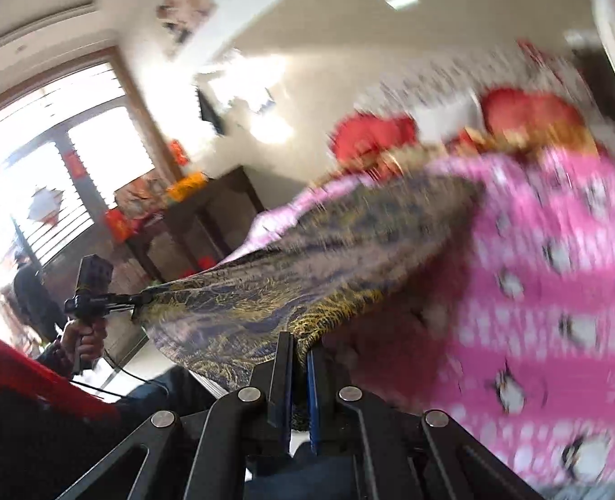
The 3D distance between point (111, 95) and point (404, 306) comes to 3363 mm.
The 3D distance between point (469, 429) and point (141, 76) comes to 3433 mm.
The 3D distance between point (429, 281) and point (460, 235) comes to 111 mm.
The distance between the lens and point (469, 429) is 171 mm.
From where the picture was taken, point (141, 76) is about 2164 mm away.
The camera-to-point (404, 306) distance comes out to 321 mm.
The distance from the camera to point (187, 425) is 68 mm.
